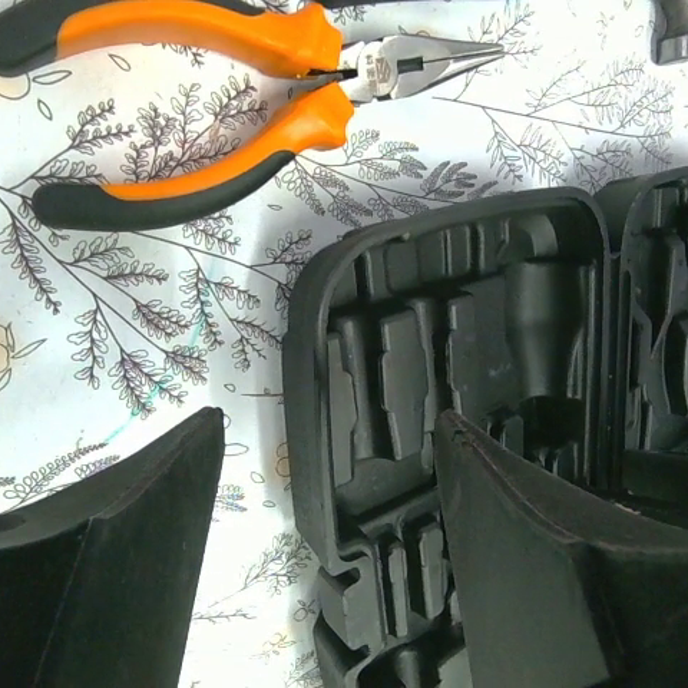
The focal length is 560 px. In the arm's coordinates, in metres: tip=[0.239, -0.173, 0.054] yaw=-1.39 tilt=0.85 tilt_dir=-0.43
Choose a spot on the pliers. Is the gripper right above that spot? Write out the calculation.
Pliers: pixel (300, 46)
Going straight down, the gripper lands at: (253, 382)
Gap right in the image ≈ 0.008 m
Gap up in the image ≈ 0.100 m
Image right, in the arm's axes = (cos(yaw), sin(yaw)) = (cos(-1.39), sin(-1.39)) = (0.180, -0.984)
Image up, in the arm's axes = (-sin(yaw), cos(yaw)) = (0.984, 0.180)
Move = gap right · image right + gap up · image up = 0.008 · (0.180, -0.984) + 0.100 · (0.984, 0.180) = (0.100, 0.010) m
Target = tip + move = (0.239, -0.173) + (0.100, 0.010) = (0.339, -0.163) m
Distance to move = √(0.100² + 0.010²) = 0.100 m
Lined up (within 0.02 m)? 0.100 ≥ 0.02, so no
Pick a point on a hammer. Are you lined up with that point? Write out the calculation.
Hammer: pixel (682, 42)
Going straight down, the gripper lands at: (253, 382)
Gap right in the image ≈ 0.215 m
Gap up in the image ≈ 0.137 m
Image right, in the arm's axes = (cos(yaw), sin(yaw)) = (cos(-1.39), sin(-1.39)) = (0.180, -0.984)
Image up, in the arm's axes = (-sin(yaw), cos(yaw)) = (0.984, 0.180)
Move = gap right · image right + gap up · image up = 0.215 · (0.180, -0.984) + 0.137 · (0.984, 0.180) = (0.174, -0.187) m
Target = tip + move = (0.239, -0.173) + (0.174, -0.187) = (0.413, -0.360) m
Distance to move = √(0.174² + (-0.187)²) = 0.255 m
Lined up (within 0.02 m)? 0.255 ≥ 0.02, so no
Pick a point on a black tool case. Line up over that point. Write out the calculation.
Black tool case: pixel (589, 328)
Going straight down, the gripper lands at: (253, 382)
Gap right in the image ≈ 0.143 m
Gap up in the image ≈ 0.008 m
Image right, in the arm's axes = (cos(yaw), sin(yaw)) = (cos(-1.39), sin(-1.39)) = (0.180, -0.984)
Image up, in the arm's axes = (-sin(yaw), cos(yaw)) = (0.984, 0.180)
Move = gap right · image right + gap up · image up = 0.143 · (0.180, -0.984) + 0.008 · (0.984, 0.180) = (0.034, -0.139) m
Target = tip + move = (0.239, -0.173) + (0.034, -0.139) = (0.273, -0.312) m
Distance to move = √(0.034² + (-0.139)²) = 0.143 m
Lined up before the move (within 0.02 m)? 0.143 ≥ 0.02, so no
